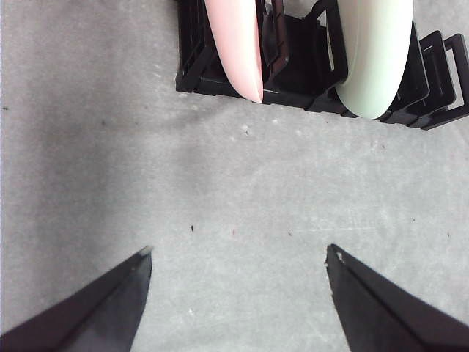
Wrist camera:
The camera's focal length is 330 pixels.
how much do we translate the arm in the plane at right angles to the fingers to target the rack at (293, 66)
2.5 in right, 2.2 in up.
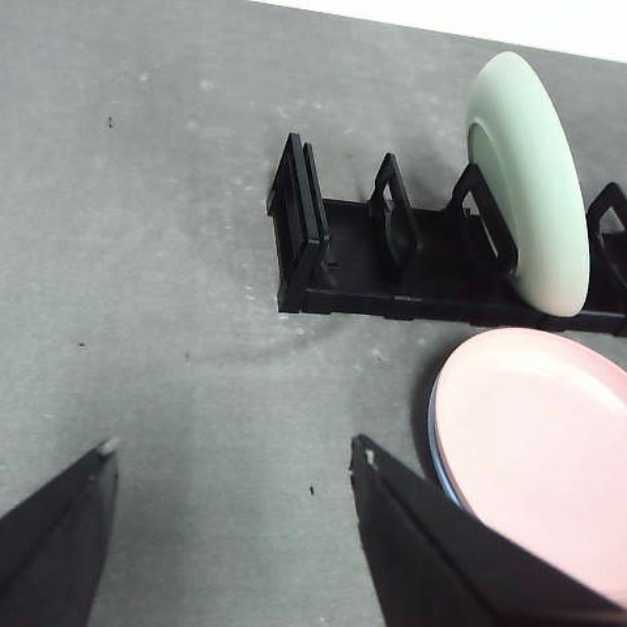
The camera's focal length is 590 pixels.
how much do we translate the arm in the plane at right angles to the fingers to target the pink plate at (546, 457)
8.5 in right, 6.7 in down.
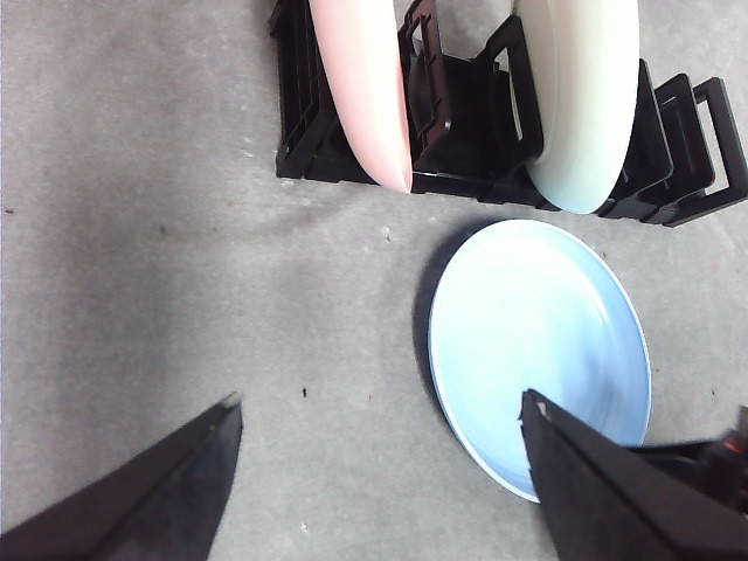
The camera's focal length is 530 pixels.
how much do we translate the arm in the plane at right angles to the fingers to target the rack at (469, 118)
2.6 in right, 1.8 in up.
